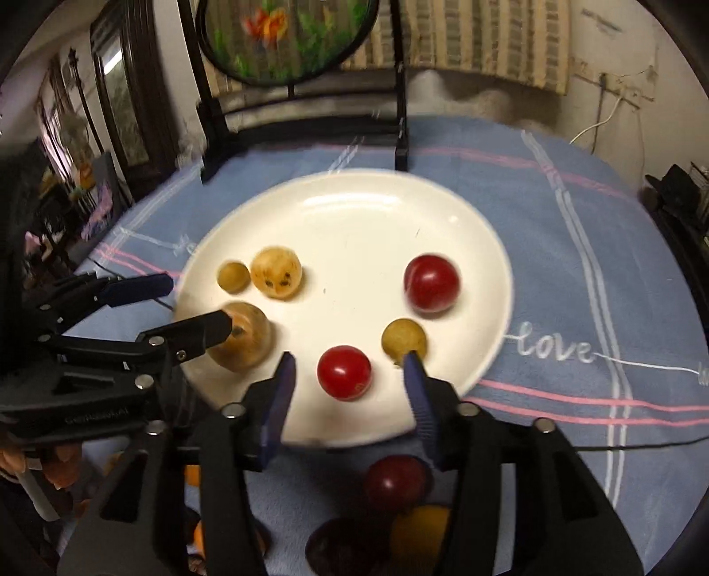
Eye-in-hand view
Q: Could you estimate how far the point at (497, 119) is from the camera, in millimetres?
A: Roughly 740 mm.
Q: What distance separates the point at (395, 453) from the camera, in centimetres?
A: It's 13.2 cm away.
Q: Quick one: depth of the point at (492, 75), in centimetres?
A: It's about 57.8 cm away.
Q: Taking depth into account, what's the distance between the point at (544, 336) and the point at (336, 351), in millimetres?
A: Roughly 146 mm.
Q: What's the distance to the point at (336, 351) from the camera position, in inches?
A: The point at (336, 351) sits about 5.7 in away.
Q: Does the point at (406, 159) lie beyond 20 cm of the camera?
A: yes
